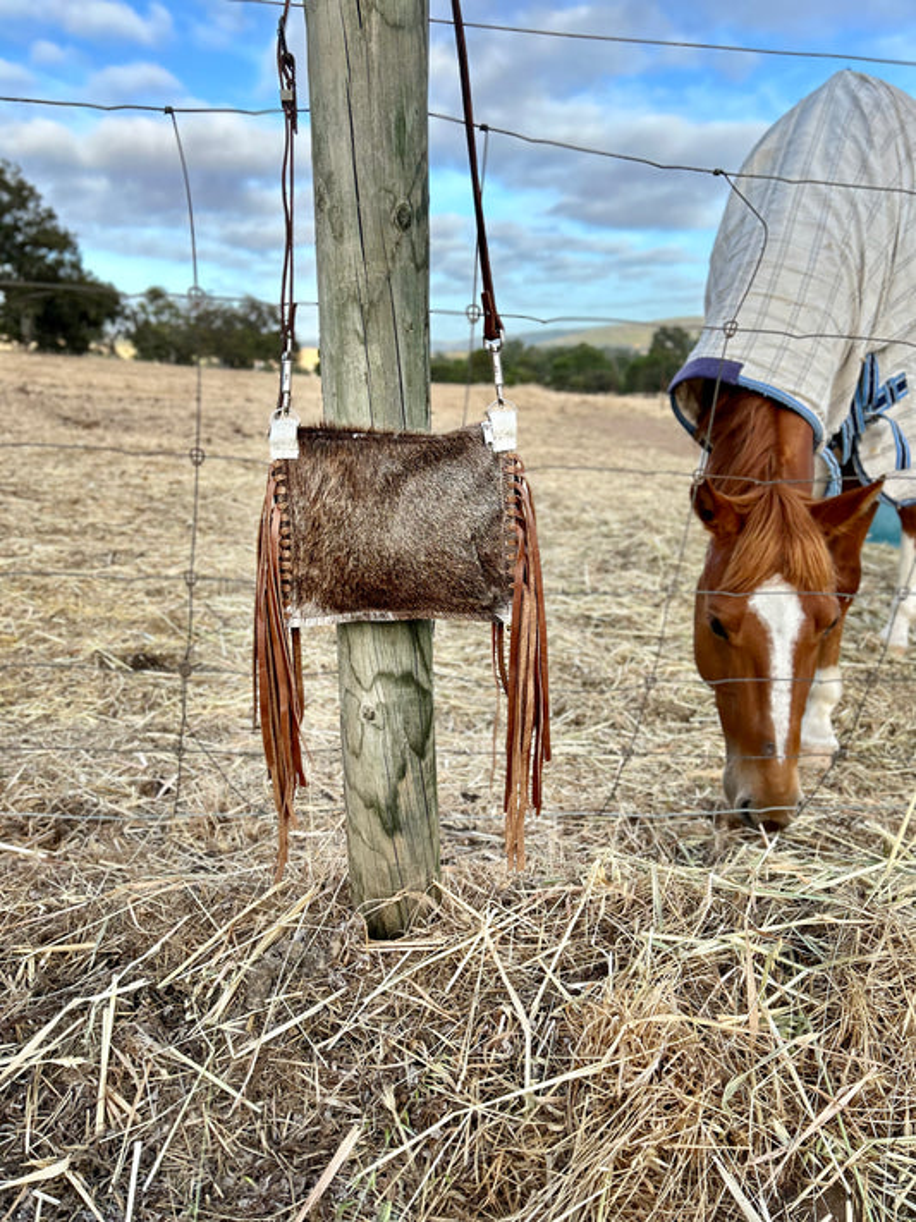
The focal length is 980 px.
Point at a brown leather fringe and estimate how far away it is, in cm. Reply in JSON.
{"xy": [279, 659], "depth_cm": 101.3}
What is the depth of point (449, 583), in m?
1.051
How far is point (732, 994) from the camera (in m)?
1.162
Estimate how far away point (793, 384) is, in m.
1.506
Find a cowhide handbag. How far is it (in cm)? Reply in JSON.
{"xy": [403, 569], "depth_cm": 103.9}
